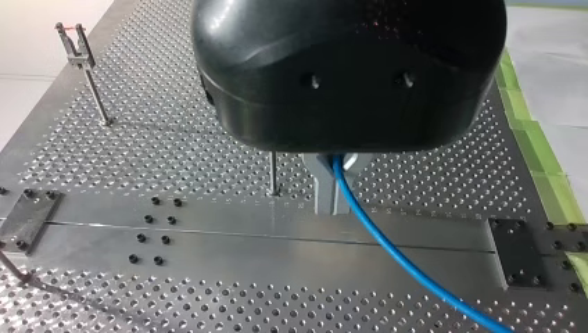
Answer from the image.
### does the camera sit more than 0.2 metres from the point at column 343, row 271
yep

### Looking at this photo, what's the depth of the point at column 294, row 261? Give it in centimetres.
Roughly 51.8 centimetres.

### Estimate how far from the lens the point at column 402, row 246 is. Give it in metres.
Roughly 0.538 metres.

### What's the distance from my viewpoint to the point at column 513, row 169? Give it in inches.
Approximately 25.0 inches.

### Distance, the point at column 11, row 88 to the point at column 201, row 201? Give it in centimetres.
About 47.3 centimetres.

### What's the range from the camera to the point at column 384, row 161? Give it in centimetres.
63.7 centimetres, roughly.

